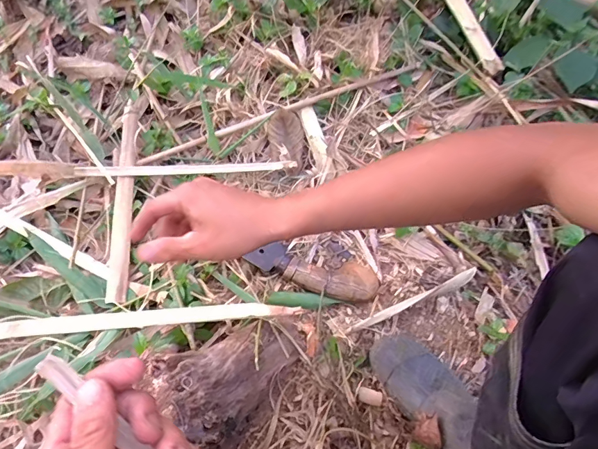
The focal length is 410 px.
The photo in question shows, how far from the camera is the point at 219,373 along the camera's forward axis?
483mm

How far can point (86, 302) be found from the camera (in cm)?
65.6

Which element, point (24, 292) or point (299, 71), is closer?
point (24, 292)

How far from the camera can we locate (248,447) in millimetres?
551

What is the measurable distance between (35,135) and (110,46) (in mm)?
285

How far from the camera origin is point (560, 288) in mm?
321

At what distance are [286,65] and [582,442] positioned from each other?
31.44 inches

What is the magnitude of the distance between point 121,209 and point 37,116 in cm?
35.4

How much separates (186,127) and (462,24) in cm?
69.0

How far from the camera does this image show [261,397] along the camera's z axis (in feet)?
1.947

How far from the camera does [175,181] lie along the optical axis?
80.2 centimetres

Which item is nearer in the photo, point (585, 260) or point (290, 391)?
point (585, 260)

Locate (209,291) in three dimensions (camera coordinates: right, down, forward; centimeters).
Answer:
(-15.1, 11.2, 67.7)

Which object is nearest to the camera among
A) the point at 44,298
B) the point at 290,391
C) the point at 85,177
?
the point at 290,391

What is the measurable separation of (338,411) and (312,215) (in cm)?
36.6

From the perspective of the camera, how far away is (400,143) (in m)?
0.834

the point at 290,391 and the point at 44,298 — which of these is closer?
the point at 290,391

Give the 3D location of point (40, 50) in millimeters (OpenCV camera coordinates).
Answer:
(-646, -435, 974)

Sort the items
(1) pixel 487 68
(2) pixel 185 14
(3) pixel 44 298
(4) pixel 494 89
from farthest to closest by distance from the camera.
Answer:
1. (2) pixel 185 14
2. (1) pixel 487 68
3. (4) pixel 494 89
4. (3) pixel 44 298

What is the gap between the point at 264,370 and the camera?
0.586 metres

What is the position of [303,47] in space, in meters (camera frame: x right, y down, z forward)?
(0.007, -0.405, 0.946)

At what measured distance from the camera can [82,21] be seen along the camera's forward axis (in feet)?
3.308

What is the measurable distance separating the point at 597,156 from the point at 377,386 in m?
0.449
